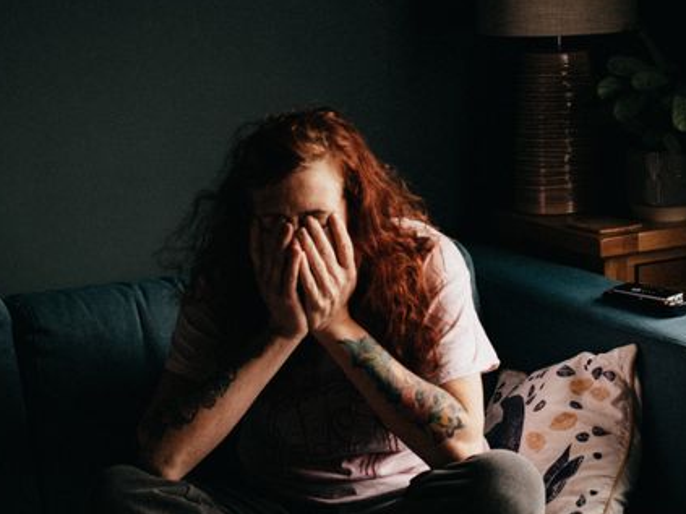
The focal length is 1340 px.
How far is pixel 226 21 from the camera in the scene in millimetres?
2660

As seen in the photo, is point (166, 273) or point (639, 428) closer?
point (639, 428)

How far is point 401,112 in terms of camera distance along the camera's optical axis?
115 inches

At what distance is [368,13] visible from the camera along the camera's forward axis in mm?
2833

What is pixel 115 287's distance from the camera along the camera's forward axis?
7.76 feet

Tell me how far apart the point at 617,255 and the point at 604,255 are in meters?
0.04

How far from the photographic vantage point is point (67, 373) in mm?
2229

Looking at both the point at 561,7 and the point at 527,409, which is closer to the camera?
the point at 527,409

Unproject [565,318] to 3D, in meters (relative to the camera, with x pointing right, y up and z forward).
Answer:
(0.40, -0.11, 2.44)

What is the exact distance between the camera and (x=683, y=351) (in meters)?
2.14

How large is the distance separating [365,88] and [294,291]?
3.23ft

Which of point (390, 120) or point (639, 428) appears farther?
point (390, 120)

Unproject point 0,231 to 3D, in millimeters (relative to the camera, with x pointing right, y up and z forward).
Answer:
(-638, 49, 2500)

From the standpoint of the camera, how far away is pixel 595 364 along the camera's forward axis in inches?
88.8

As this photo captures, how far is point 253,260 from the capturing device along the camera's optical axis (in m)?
2.03

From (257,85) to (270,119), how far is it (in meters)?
0.60

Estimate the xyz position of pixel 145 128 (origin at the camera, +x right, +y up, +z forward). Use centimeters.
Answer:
(-39, 25, 261)

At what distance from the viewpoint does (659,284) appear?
2.75 m

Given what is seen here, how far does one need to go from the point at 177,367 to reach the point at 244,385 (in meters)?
0.14

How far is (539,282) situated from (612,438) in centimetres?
45

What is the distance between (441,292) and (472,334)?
0.27 feet
